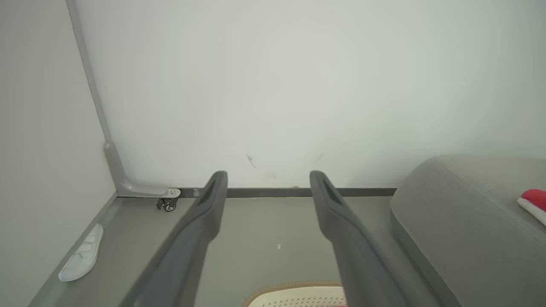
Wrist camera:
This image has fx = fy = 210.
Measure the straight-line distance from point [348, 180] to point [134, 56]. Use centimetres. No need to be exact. About 83 cm.
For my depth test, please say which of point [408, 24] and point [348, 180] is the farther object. Point [348, 180].
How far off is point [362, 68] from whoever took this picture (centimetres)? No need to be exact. Roughly 62 cm.
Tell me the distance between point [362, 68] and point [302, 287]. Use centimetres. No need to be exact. Around 59 cm.
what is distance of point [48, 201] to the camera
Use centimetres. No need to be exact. Close to 43 cm.
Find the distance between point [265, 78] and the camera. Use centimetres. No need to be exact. I'd estimate 61 cm.
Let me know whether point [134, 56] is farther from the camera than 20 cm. Yes
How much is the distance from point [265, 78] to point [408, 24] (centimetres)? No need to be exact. Roughly 43 cm in a straight line.
